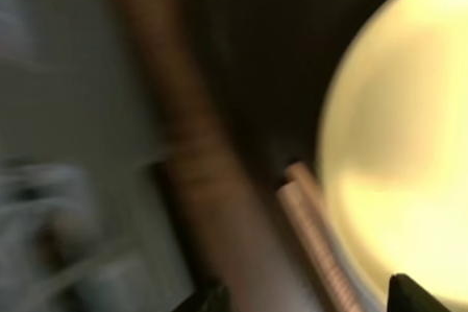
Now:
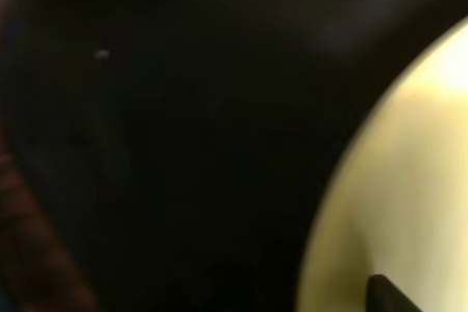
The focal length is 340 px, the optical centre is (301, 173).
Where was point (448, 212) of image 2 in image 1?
[399, 88]
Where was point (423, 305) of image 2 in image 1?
[379, 144]
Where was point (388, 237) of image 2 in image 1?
[361, 99]
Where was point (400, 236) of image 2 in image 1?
[369, 99]
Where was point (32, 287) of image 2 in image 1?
[151, 114]
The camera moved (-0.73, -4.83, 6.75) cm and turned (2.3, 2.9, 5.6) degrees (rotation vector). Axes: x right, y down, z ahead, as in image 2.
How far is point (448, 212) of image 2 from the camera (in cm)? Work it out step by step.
In image 1: (399, 88)
Lens distortion: small
Without the rotation = (399, 88) rotated by (-2.3, -2.9, -5.6) degrees = (372, 95)
Disparity in y = 95 − 212 = -117 px
Pixels from centre = 95 − 173 = -78 px
Depth = (focal length × move down − pixels from centre × move ahead) ÷ disparity = (340 × (-4.83) − (-78) × 6.75) ÷ (-117) = (-1642.2 − (-526.5)) ÷ (-117) = -1115.7 ÷ (-117) = 9.5 cm
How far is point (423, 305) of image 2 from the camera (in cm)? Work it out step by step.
In image 1: (379, 144)
Lens distortion: small
Without the rotation = (379, 144) rotated by (-2.3, -2.9, -5.6) degrees = (358, 151)
Disparity in y = 151 − 305 = -154 px
Pixels from centre = 151 − 173 = -22 px
Depth = (focal length × move down − pixels from centre × move ahead) ÷ disparity = (340 × (-4.83) − (-22) × 6.75) ÷ (-154) = (-1642.2 − (-148.5)) ÷ (-154) = -1493.7 ÷ (-154) = 9.7 cm
